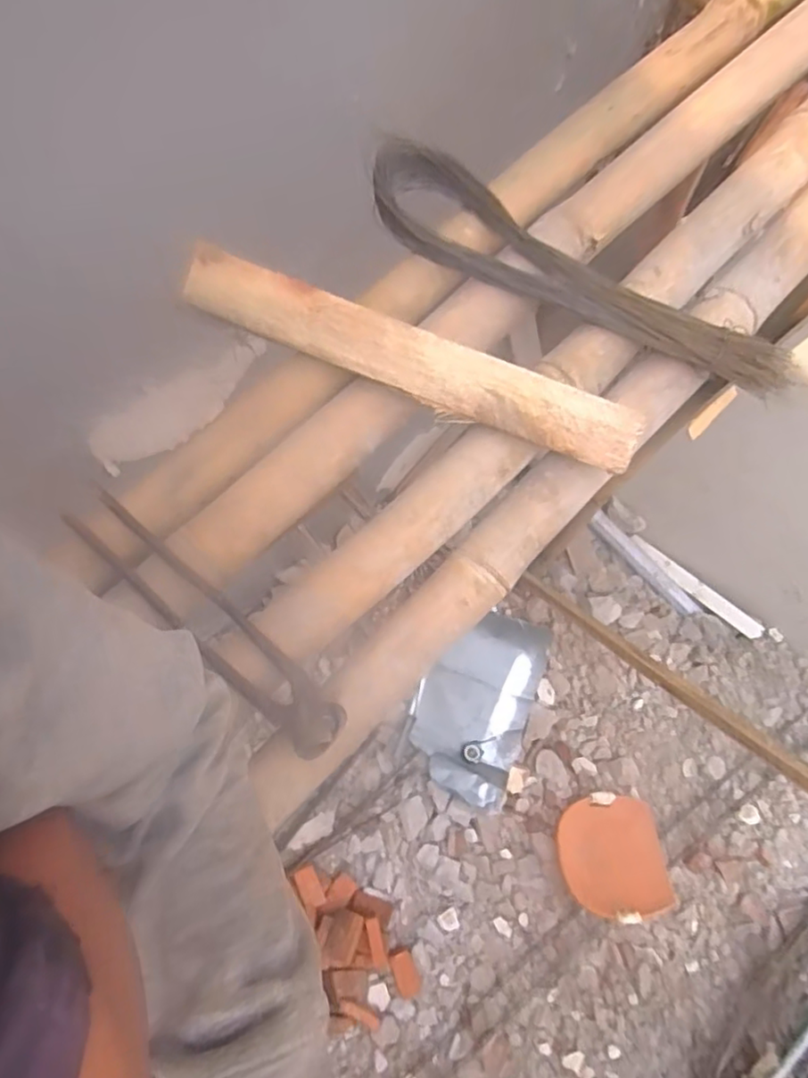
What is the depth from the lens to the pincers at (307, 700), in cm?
54.1
